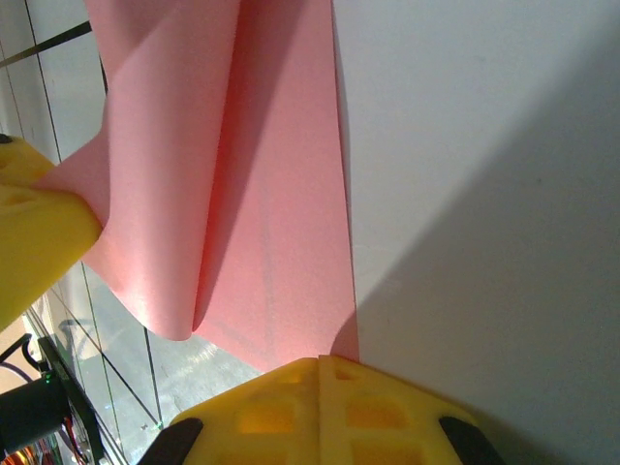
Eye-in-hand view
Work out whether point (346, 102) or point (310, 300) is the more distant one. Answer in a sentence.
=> Of point (346, 102) and point (310, 300), the camera is farther from point (310, 300).
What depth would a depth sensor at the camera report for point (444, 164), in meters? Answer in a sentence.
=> The picture puts point (444, 164) at a depth of 0.061 metres.
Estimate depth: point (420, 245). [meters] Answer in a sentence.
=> The distance from the camera to point (420, 245) comes out to 0.067 metres.
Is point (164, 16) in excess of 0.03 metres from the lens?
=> yes
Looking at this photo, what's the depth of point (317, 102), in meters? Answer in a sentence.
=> Measured from the camera, point (317, 102) is 0.076 metres away.
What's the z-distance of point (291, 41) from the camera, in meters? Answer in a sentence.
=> From the lens, point (291, 41) is about 0.077 metres away.
